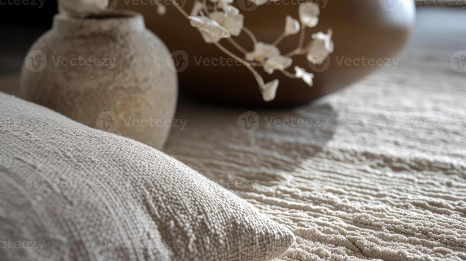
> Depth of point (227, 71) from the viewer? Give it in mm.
926 mm.
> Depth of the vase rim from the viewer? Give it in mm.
737 mm.
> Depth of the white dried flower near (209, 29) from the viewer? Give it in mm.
610 mm.
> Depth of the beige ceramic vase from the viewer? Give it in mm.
733 mm.
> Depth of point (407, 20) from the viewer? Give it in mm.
933 mm.
